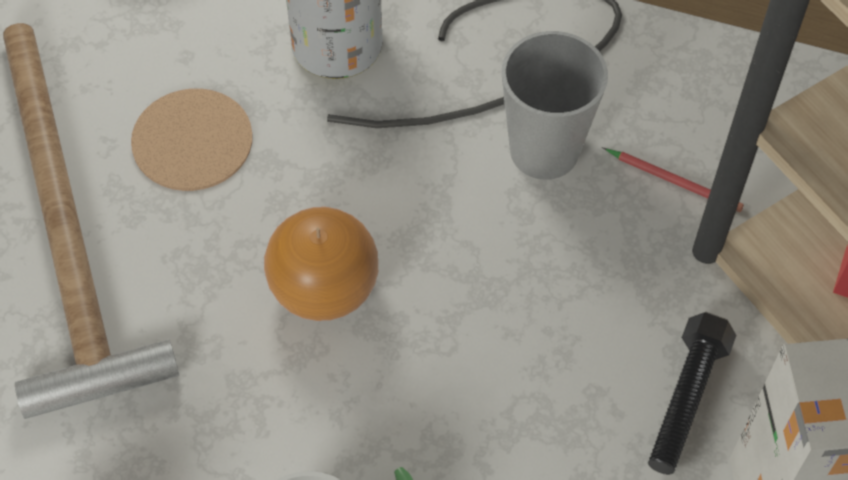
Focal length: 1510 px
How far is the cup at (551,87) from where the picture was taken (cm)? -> 115.0 centimetres.
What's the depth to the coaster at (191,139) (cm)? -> 117.1 centimetres.
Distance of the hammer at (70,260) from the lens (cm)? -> 109.1 centimetres.
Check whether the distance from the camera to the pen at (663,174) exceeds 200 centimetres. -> No.
